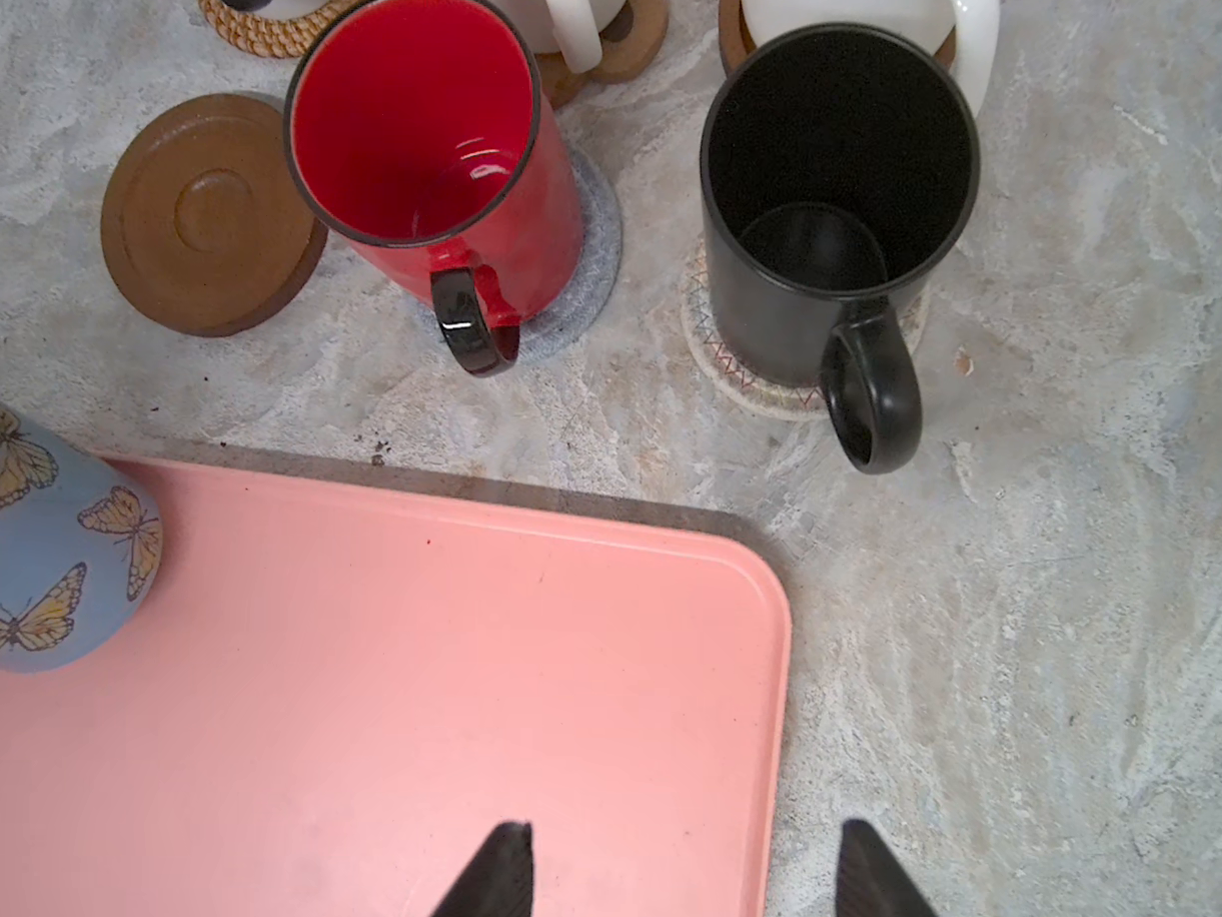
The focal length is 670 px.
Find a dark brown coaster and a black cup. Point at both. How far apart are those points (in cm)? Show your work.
Dark brown coaster: pixel (212, 233), depth: about 32.2 cm
Black cup: pixel (839, 133), depth: about 24.3 cm
Gap in the image plane: about 27.9 cm
Depth gap = 32.2 - 24.3 = 7.9 cm
Total distance = sqrt(gap in the image plane^2 + depth gap^2) = sqrt(27.9^2 + 7.9^2) = 29.0 cm
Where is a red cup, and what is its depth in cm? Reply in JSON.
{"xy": [418, 128], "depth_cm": 27.9}
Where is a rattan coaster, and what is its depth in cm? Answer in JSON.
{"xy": [272, 37], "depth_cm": 33.6}
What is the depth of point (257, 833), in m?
0.290
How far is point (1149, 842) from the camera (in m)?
0.260
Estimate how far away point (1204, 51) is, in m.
0.296
